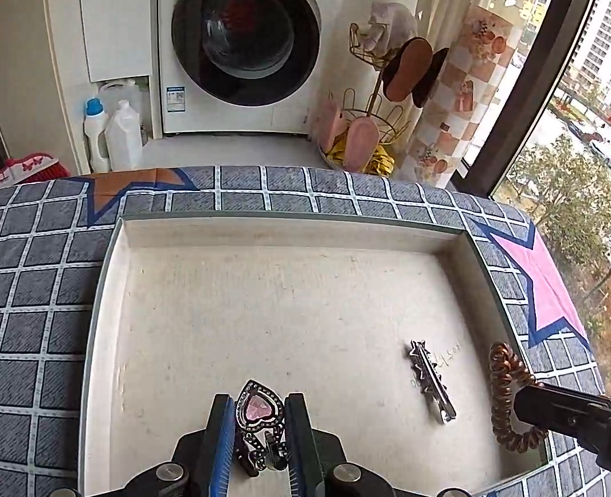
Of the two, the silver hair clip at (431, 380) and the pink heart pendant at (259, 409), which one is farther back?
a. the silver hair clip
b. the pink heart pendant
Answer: a.
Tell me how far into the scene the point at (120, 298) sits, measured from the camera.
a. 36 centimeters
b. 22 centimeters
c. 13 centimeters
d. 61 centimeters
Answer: b.
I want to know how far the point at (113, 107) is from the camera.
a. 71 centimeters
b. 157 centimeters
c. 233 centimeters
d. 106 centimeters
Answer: d.
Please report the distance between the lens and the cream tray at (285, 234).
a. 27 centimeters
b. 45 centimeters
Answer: a.
